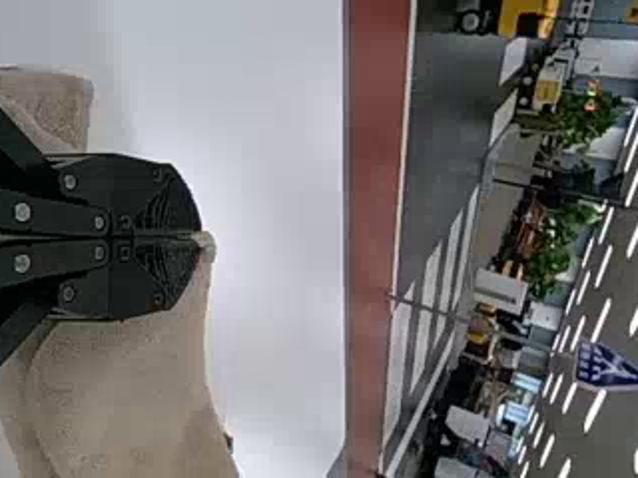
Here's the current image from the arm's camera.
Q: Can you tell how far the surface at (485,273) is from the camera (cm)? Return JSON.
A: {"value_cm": 751.2}
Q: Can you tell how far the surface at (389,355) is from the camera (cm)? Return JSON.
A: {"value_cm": 442.5}
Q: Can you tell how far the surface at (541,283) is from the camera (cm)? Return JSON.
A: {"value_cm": 996.1}
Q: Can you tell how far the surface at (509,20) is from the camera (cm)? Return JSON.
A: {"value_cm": 343.6}
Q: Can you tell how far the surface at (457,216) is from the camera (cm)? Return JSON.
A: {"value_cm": 567.4}
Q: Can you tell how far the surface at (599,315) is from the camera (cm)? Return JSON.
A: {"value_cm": 900.4}
